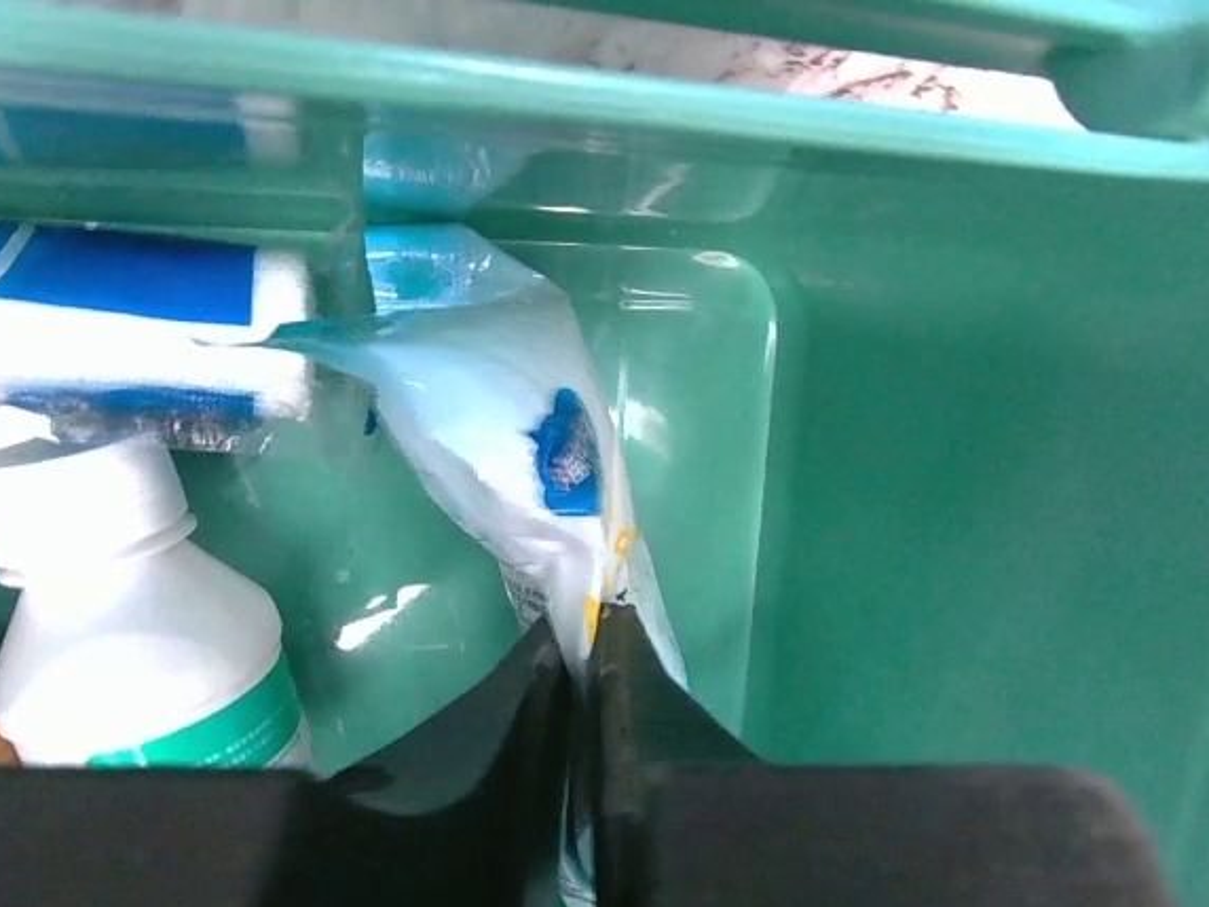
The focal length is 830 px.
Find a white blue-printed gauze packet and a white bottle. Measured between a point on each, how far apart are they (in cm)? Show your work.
White blue-printed gauze packet: at (102, 332), depth ≈ 12.3 cm
White bottle: at (140, 656), depth ≈ 13.2 cm
Gap across the image ≈ 5.0 cm
Depth gap = 13.2 − 12.3 = 0.9 cm
Straight-line distance = √(gap across the image² + depth gap²) = √(5.0² + 0.9²) = 5.1 cm
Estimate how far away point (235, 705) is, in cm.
13.7
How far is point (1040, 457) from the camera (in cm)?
12.9
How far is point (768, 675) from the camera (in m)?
0.220
